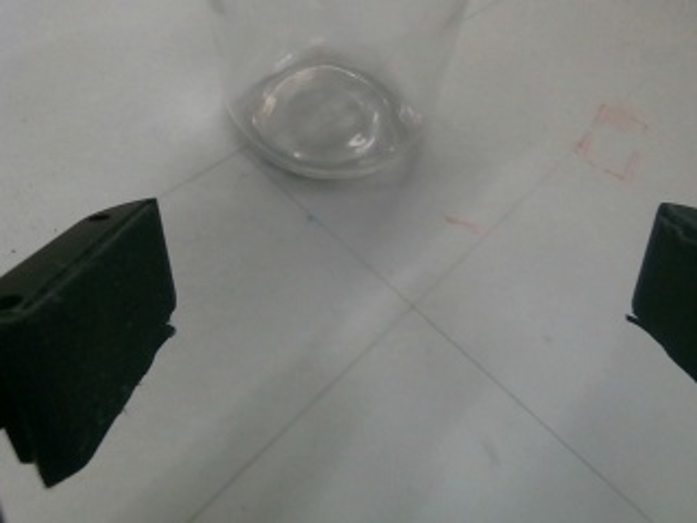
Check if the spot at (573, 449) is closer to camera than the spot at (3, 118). Yes
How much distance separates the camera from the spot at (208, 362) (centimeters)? Looks like 14.5 centimetres.
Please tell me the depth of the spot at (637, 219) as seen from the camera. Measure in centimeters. It's roughly 18.9 centimetres from the lens.
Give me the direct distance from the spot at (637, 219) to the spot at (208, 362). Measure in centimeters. Somewhere around 17.4 centimetres.
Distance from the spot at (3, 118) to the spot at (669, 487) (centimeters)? They're about 26.6 centimetres apart.
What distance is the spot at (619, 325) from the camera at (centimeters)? That's 16.2 centimetres.
